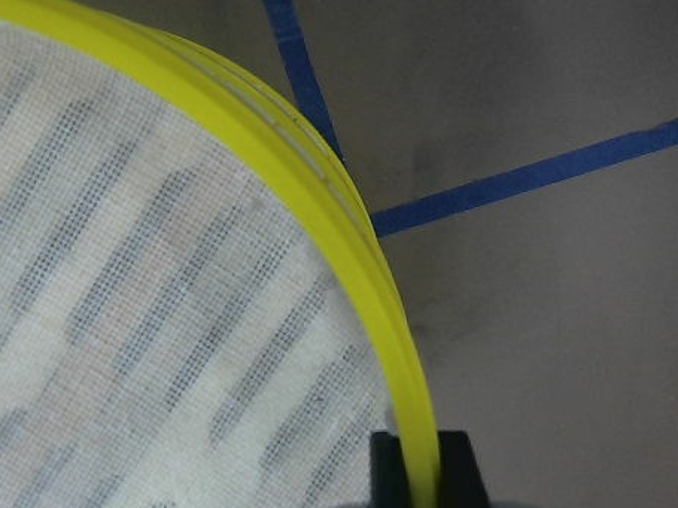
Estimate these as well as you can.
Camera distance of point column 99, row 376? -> From the look of it, point column 99, row 376 is 183 mm from the camera.
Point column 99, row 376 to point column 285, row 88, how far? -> Straight-line distance, point column 99, row 376 to point column 285, row 88: 124 mm.
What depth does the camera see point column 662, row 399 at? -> The range from the camera to point column 662, row 399 is 290 mm.
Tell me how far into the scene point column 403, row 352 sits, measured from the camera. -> Seen from the camera, point column 403, row 352 lies at a depth of 142 mm.
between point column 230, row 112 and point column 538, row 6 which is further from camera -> Comparing point column 230, row 112 with point column 538, row 6, the object at greater depth is point column 538, row 6.
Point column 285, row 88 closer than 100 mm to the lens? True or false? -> False
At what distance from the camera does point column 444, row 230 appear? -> Along the camera's viewing axis, point column 444, row 230 is 269 mm out.
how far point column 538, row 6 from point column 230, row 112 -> Point column 538, row 6 and point column 230, row 112 are 162 mm apart.
